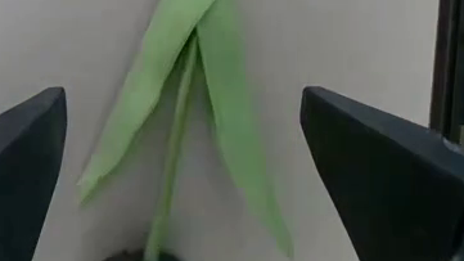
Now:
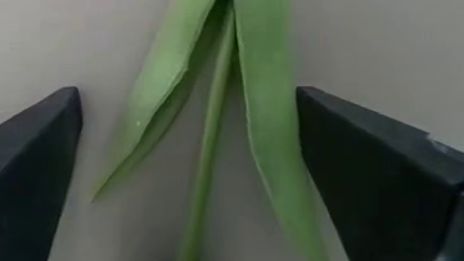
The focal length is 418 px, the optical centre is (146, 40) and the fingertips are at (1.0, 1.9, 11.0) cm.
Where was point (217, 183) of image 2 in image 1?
[180, 183]
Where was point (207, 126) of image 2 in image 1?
[173, 134]
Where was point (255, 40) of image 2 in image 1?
[218, 73]
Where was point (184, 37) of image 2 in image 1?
[158, 73]
